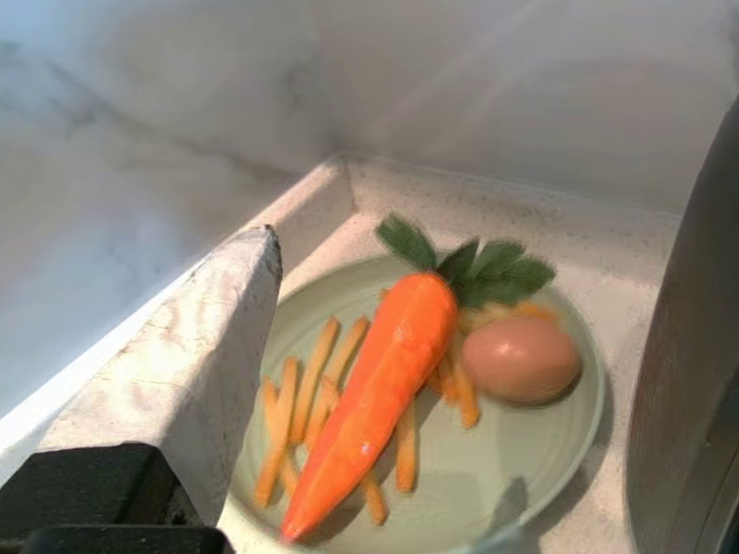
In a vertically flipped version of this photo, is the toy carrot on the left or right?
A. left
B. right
B
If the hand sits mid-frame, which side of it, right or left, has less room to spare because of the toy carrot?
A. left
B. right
B
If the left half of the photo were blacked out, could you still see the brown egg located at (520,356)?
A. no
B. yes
B
